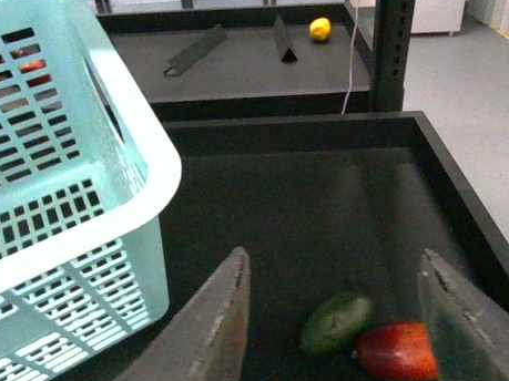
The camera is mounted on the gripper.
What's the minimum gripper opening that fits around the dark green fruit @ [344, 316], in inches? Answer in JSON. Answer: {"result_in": 2.1}
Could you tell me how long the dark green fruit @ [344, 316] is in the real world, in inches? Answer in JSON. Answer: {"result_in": 3.6}
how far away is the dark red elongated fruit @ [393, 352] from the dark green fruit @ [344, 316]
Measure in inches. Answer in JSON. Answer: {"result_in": 2.7}
